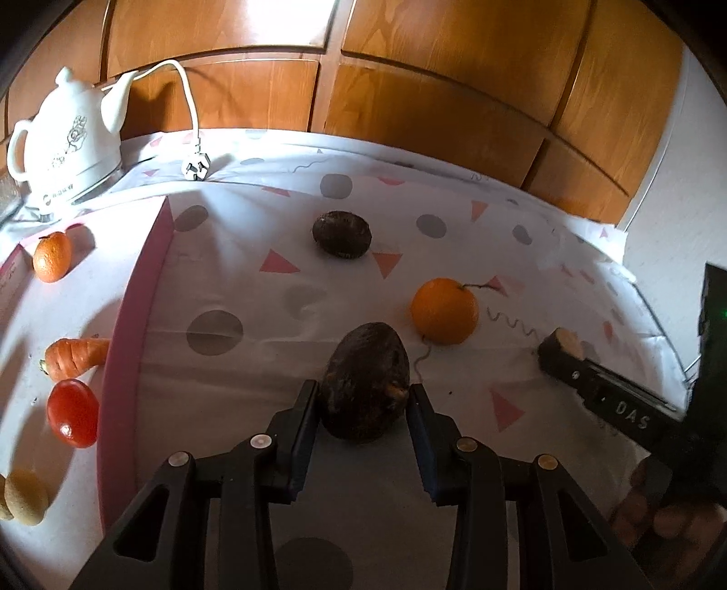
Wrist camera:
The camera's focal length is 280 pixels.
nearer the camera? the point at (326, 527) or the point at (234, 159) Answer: the point at (326, 527)
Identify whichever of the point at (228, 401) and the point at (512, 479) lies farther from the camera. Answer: the point at (228, 401)
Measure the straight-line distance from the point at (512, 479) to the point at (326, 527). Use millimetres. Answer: 68 mm
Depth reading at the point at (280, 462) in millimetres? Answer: 70 mm
